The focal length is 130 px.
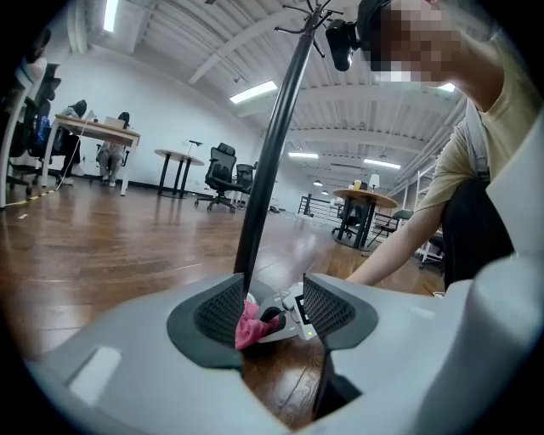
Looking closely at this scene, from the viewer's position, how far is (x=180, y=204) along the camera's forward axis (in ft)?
4.94

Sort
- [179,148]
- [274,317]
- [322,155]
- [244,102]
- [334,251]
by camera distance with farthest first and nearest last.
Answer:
[322,155] → [244,102] → [179,148] → [334,251] → [274,317]

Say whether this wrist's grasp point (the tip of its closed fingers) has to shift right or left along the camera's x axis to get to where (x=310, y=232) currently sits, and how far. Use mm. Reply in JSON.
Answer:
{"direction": "right", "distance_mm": 591}

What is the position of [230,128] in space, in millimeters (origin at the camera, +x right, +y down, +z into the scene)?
(-1251, -2463, 3289)

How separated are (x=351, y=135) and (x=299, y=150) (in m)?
2.51

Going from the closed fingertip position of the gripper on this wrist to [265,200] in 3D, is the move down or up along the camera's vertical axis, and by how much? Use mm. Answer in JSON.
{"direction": "up", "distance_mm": 77}

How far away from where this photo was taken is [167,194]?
2.01m

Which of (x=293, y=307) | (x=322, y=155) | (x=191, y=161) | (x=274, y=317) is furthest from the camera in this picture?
(x=322, y=155)

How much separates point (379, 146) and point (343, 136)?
4.600 feet

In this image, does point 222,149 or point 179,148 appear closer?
point 222,149

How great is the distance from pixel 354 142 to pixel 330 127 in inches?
33.82

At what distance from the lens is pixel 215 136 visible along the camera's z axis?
301.0 centimetres

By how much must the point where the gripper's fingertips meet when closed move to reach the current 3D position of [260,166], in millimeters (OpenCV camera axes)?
(-34, -147, 147)

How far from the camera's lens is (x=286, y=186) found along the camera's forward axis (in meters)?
5.29

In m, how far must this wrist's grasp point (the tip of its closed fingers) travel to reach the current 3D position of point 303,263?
0.72

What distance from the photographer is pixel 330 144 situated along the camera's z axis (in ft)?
13.77

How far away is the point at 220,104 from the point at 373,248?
15.623ft

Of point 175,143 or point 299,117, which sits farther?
point 299,117

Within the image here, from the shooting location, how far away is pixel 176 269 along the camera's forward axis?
0.38 m

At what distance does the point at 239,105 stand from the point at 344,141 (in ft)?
10.71

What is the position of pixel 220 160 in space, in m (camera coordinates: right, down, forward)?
(-0.904, -0.894, 2.024)

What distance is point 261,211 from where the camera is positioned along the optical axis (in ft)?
0.87

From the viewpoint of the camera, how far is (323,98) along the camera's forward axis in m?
1.95

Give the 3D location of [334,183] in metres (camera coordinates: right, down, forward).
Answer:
(2.836, -1.346, 5.534)

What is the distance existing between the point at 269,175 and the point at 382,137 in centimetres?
410.3

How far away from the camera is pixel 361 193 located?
4.498 feet

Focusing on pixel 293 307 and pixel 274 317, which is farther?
pixel 274 317
